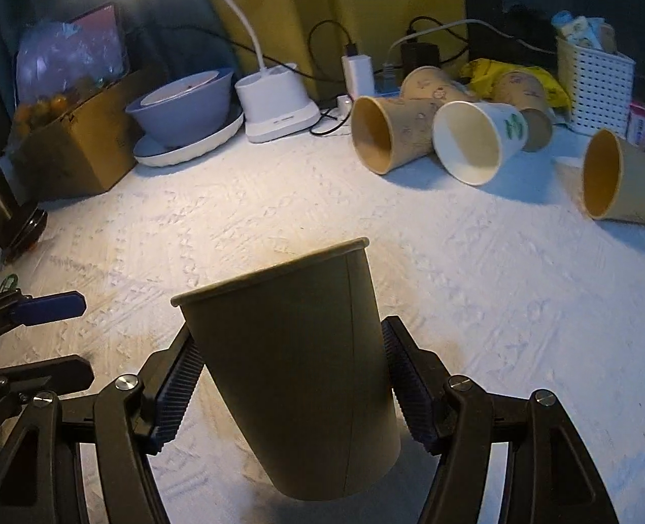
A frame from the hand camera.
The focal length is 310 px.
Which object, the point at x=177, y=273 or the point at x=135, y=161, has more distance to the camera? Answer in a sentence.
For the point at x=177, y=273 versus the point at x=135, y=161, the deeper object is the point at x=135, y=161.
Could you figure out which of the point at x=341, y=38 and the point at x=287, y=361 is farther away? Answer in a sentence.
Of the pair the point at x=341, y=38 and the point at x=287, y=361, the one farther out is the point at x=341, y=38.
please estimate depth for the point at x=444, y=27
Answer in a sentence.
From the look of it, the point at x=444, y=27 is 27.6 centimeters from the camera.
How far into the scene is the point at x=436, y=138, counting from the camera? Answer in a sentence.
From where the picture was taken, the point at x=436, y=138 is about 25.4 centimeters away.
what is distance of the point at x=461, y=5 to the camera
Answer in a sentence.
The point at x=461, y=5 appears at a camera distance of 28.1 centimeters.
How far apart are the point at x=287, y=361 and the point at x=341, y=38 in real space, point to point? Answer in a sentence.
distance from the point at x=287, y=361 to the point at x=341, y=38 is roughly 41.8 centimeters
